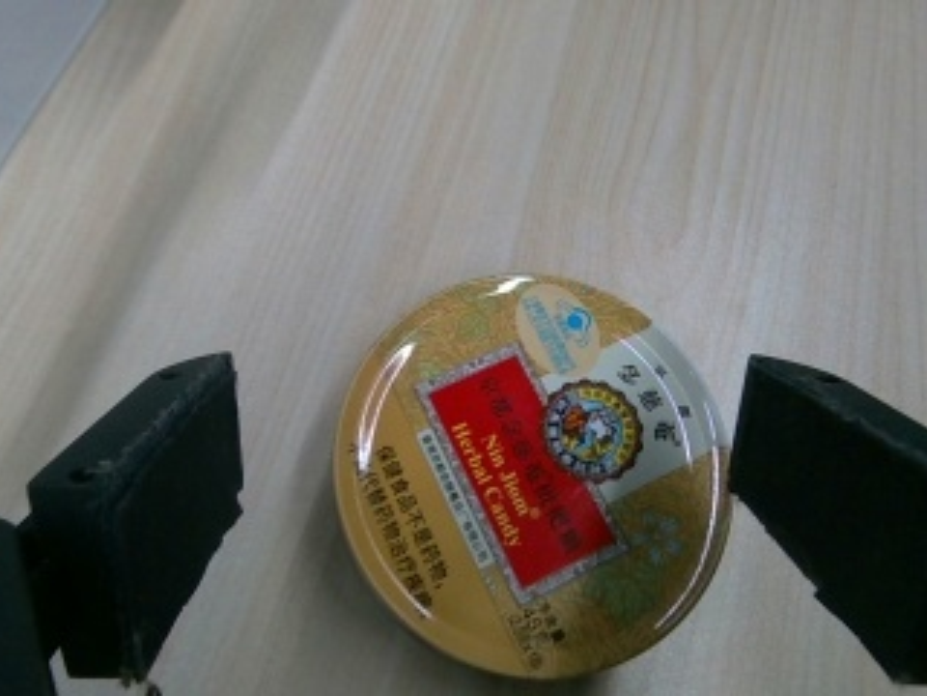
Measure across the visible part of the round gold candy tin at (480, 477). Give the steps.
Actual size ≈ 6.7 cm
Edge pixels: (334, 477), (722, 477)
Size in pixels = 722 - 334 = 388 px
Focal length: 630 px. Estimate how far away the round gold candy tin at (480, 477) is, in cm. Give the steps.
Distance = focal length * actual size / size in pixels = 630 * 6.7 / 388 = 10.9 cm
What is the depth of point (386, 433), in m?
0.110
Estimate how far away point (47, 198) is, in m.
0.149
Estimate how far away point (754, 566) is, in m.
0.128
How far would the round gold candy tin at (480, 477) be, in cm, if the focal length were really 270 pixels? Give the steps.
Distance = focal length * actual size / size in pixels = 270 * 6.7 / 388 = 4.7 cm
